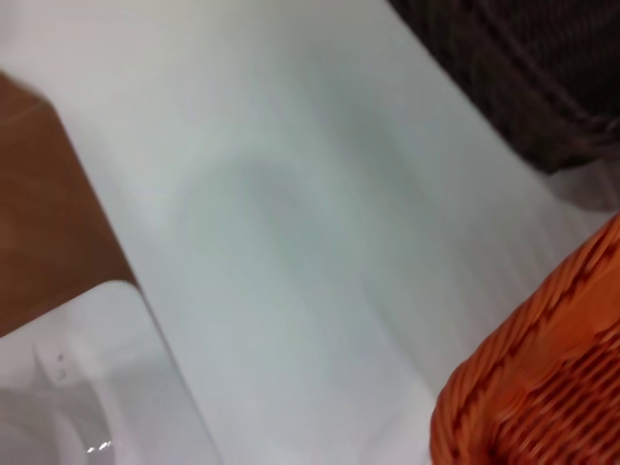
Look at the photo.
For this image, determine the depth of the orange basket at pixel (542, 388). (in inches) Number only.
11.8

Please identify which of the spot at pixel (125, 445) and the spot at pixel (108, 45) is nearest the camera.
spot at pixel (125, 445)

How far does the camera sit from the spot at pixel (231, 140)? (in inches) Number only.
13.8

So how far away from us is the spot at pixel (232, 250) in this picture? (in inches) Number only.
13.1

What is the depth value of the spot at pixel (1, 164)? (in inches) Number only.
13.8

distance from camera to the spot at pixel (523, 140)? (in inches) Number only.
12.7

From the camera, how far is the spot at pixel (209, 51)? (in inches) Number only.
14.5

Between the spot at pixel (125, 445) and the orange basket at pixel (542, 388), how far is it? (in inches) Number only.
8.5

